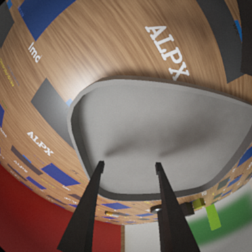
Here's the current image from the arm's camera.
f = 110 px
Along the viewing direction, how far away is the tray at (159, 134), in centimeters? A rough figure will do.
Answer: About 13 centimeters
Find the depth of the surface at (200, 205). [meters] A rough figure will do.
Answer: About 0.28 meters
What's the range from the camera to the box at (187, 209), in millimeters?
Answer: About 285 millimeters
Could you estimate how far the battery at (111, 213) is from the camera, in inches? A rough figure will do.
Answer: About 14 inches
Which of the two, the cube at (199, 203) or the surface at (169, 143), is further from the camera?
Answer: The cube at (199, 203)
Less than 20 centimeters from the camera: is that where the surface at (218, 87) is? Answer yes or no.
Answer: Yes
